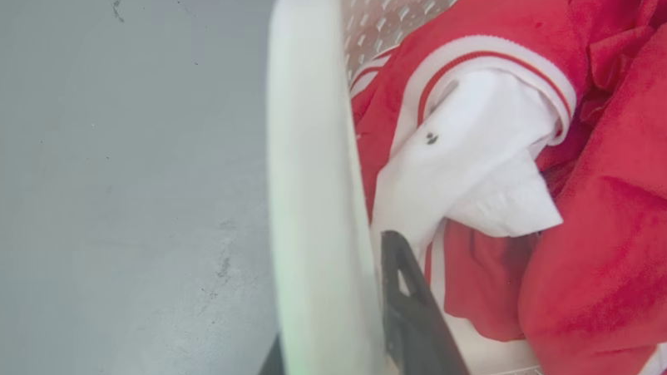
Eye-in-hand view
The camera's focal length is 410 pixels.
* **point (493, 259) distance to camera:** 0.198 m.
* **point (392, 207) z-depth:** 0.144 m.
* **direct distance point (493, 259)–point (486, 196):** 0.065 m.
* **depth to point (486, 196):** 0.147 m.
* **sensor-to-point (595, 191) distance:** 0.152 m.
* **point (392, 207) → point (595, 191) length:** 0.084 m.
